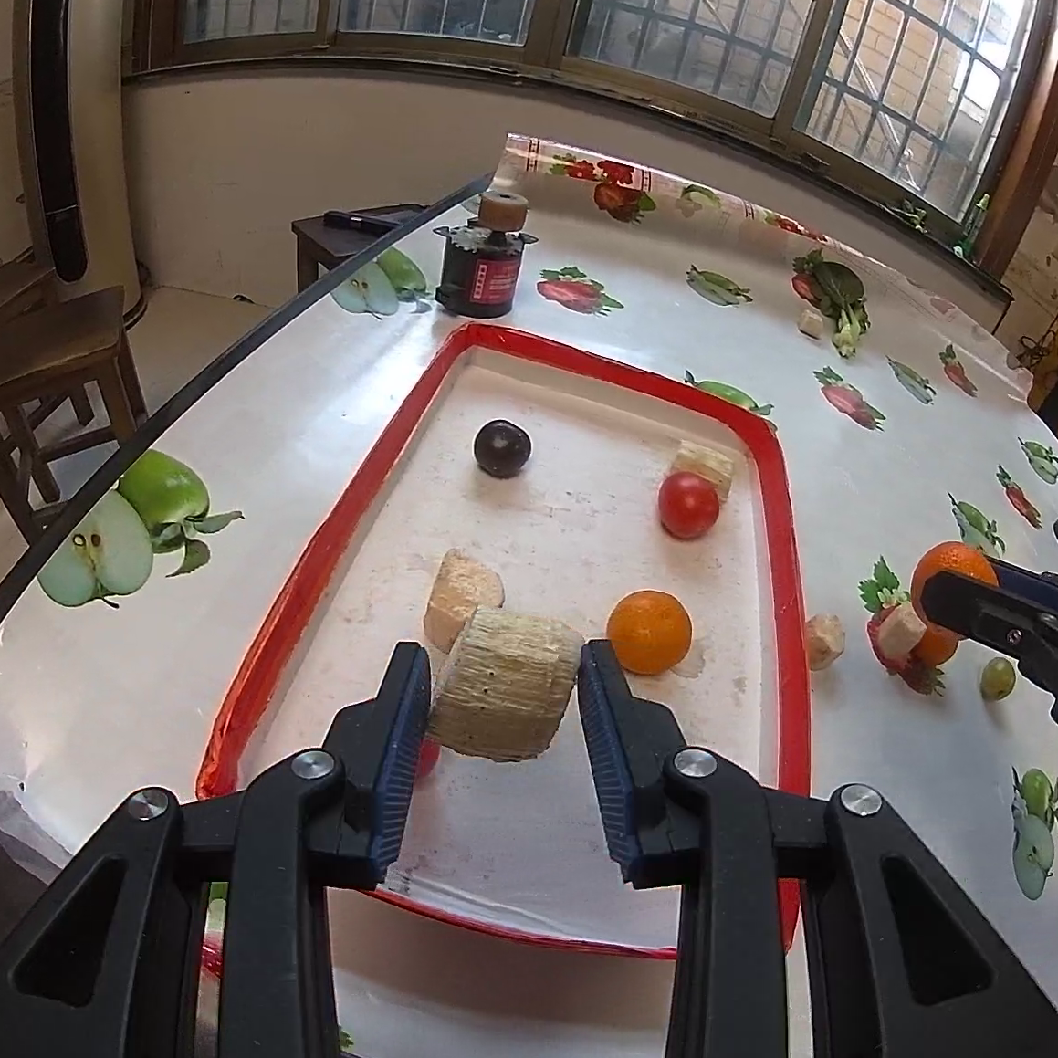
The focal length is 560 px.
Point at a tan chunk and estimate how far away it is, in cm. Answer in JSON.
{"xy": [507, 681], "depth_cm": 11.2}
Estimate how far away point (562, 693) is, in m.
0.12
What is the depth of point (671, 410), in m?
0.34
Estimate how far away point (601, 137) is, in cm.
112.8
